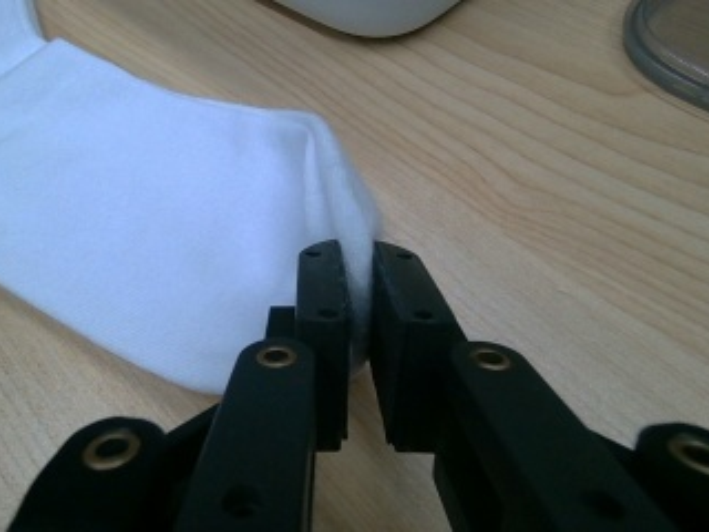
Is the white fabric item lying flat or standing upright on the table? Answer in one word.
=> Flat
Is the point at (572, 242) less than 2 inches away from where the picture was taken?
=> no
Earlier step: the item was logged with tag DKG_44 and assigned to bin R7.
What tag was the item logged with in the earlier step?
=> The item was logged with tag DKG_44.
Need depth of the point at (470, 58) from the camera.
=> 7.1 inches
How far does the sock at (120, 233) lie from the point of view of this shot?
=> 4.9 inches
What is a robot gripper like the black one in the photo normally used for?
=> It is used for grasping and moving objects.
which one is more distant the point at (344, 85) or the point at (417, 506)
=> the point at (344, 85)
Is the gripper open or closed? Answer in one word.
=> Closed
